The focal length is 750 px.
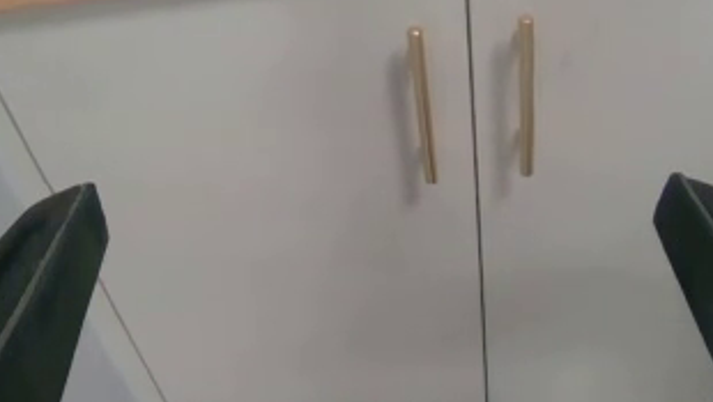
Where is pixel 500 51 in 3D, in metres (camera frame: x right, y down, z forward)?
(0.112, -0.117, 0.595)

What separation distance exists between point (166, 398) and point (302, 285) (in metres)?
0.278

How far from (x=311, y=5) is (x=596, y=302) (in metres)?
0.444

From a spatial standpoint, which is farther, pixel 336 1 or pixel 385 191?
pixel 385 191

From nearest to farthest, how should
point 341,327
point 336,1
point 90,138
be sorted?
point 336,1 < point 90,138 < point 341,327

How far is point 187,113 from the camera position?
633 millimetres

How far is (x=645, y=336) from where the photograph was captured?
32.38 inches

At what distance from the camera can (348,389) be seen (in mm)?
893

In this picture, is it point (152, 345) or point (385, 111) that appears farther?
point (152, 345)

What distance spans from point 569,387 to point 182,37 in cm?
61.1

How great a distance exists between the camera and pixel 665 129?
0.641m

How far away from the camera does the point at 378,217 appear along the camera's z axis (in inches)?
27.94

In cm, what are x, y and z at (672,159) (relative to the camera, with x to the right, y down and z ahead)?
(27.6, -3.5, 65.9)

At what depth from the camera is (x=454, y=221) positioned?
2.341 ft

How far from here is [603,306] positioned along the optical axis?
792 mm

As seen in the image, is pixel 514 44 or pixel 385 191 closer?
pixel 514 44

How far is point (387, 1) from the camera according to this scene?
1.852 feet

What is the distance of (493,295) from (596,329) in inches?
5.27

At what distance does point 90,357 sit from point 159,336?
0.079 m

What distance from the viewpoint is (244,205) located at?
2.301ft

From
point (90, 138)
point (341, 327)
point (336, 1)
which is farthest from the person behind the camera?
point (341, 327)

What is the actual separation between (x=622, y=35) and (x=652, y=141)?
0.370 feet

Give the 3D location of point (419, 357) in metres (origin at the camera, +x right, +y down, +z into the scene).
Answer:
(0.071, 0.182, 0.852)
